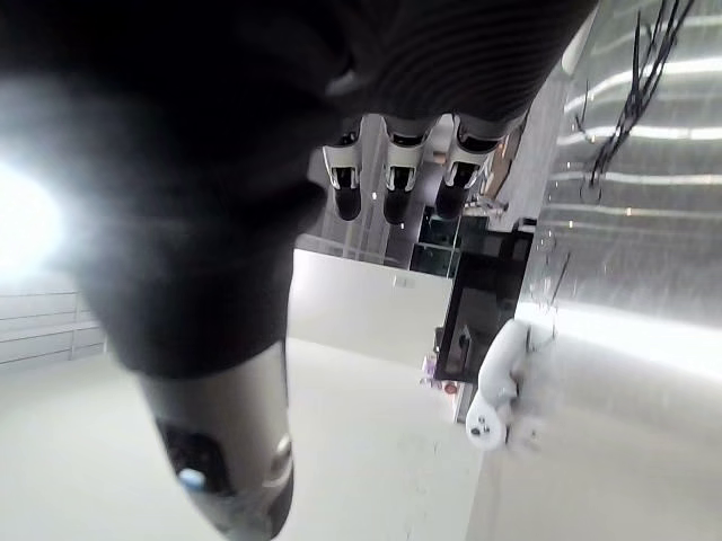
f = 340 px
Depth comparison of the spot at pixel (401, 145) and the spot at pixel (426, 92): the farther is the spot at pixel (401, 145).
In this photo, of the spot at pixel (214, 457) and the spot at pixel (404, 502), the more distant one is the spot at pixel (404, 502).
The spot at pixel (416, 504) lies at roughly 100 cm from the camera.
